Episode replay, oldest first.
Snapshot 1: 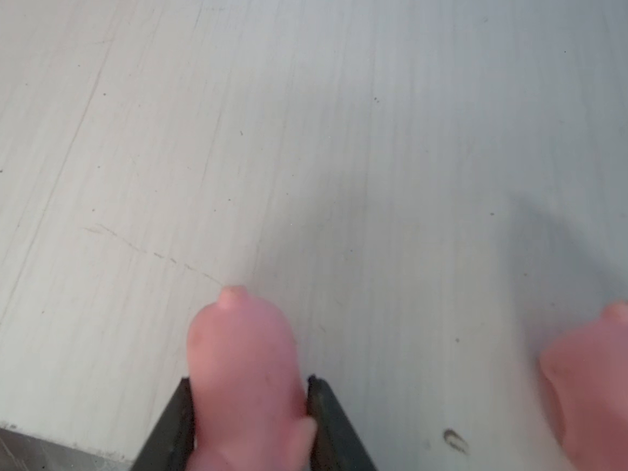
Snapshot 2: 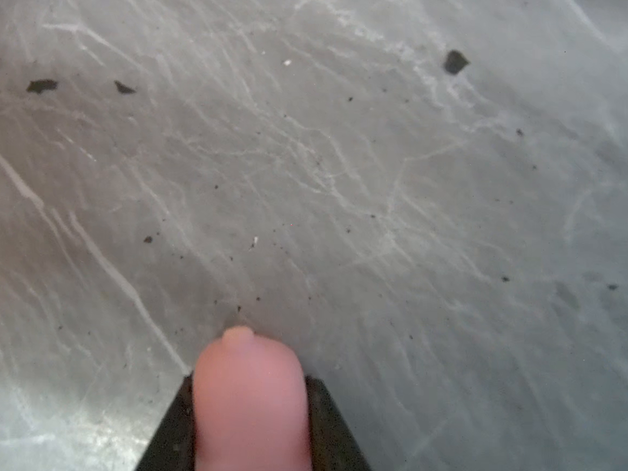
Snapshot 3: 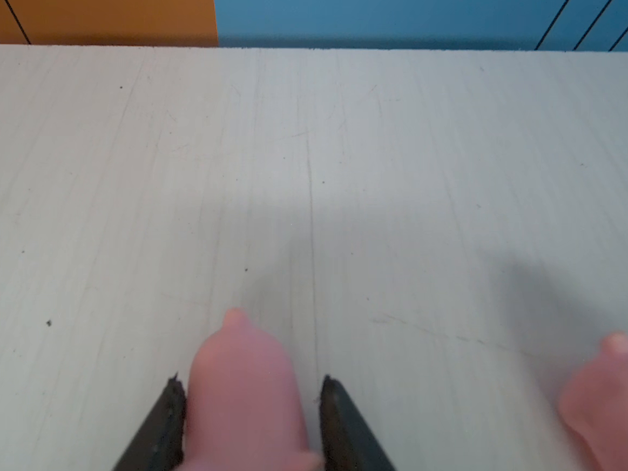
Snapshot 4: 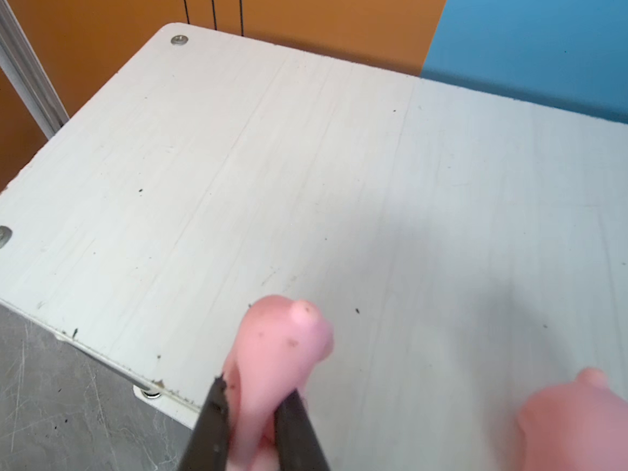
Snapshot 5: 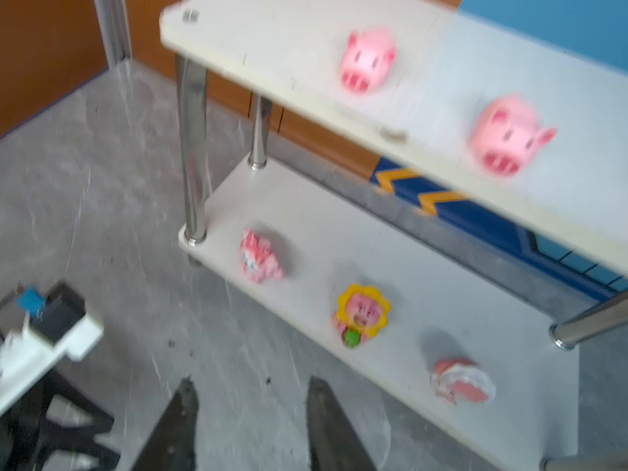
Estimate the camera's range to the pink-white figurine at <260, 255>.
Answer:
Approx. 0.414 meters.
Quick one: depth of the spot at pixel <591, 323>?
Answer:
Approx. 0.496 meters.
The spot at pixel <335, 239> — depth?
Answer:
Approx. 0.529 meters.
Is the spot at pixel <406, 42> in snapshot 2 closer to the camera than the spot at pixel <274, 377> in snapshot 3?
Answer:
No.
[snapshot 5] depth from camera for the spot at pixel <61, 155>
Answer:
Approx. 0.558 meters.
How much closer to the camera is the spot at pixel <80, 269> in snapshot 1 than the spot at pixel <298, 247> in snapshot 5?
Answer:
0.394 meters.
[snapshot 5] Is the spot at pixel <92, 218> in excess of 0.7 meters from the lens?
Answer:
No.
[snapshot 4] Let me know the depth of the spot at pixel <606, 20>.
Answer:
Approx. 0.316 meters.
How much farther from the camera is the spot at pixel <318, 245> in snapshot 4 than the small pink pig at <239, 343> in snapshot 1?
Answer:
0.072 meters.
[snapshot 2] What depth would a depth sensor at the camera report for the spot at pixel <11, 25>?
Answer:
Approx. 0.103 meters.
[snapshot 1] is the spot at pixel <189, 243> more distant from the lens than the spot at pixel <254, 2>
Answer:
No.
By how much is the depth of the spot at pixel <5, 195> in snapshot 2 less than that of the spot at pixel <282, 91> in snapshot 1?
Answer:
0.037 meters.
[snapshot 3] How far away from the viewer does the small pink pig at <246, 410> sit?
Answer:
Approx. 0.085 meters.
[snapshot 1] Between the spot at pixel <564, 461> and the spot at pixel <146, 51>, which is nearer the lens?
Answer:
The spot at pixel <564, 461>.
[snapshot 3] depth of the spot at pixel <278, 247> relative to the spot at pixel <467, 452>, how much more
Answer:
Approx. 0.021 meters.
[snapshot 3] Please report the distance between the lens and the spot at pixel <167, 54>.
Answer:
Approx. 0.180 meters.
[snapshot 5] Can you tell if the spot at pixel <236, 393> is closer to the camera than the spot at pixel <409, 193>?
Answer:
Yes.
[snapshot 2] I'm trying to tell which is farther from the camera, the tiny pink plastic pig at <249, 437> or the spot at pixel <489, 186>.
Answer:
The spot at pixel <489, 186>.
